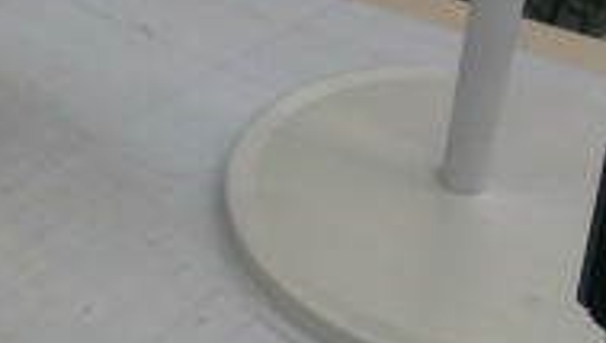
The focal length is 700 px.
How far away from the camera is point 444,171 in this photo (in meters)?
0.314

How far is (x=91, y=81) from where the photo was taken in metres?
0.398

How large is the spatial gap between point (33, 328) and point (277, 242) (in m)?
0.100

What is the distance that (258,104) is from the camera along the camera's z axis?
384 millimetres

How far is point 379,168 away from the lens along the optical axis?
32.5 cm

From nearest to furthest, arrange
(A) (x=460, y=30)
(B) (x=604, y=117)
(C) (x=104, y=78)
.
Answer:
(B) (x=604, y=117) < (C) (x=104, y=78) < (A) (x=460, y=30)

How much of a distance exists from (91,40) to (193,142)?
140 millimetres

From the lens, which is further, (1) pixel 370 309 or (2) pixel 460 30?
(2) pixel 460 30

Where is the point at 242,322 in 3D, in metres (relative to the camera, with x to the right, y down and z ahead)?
(-0.023, 0.056, 0.262)

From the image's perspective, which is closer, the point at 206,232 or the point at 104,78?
the point at 206,232

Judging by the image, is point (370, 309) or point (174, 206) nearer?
point (370, 309)

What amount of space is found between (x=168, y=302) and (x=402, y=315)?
8.7 centimetres

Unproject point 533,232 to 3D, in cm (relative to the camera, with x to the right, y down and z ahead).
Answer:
(8.9, 2.4, 29.5)

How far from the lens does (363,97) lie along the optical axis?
0.371 meters

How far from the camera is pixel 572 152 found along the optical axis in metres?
0.340

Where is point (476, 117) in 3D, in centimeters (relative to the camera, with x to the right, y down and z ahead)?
(6.7, -2.2, 29.1)

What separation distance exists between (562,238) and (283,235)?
0.108 metres

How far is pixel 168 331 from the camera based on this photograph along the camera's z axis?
0.256 meters

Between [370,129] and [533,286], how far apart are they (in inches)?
4.36

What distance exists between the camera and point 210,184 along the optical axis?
0.326 m

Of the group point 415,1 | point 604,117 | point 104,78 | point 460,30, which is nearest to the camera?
point 604,117

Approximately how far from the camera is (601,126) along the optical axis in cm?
35.9

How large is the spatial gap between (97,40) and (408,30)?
202 millimetres
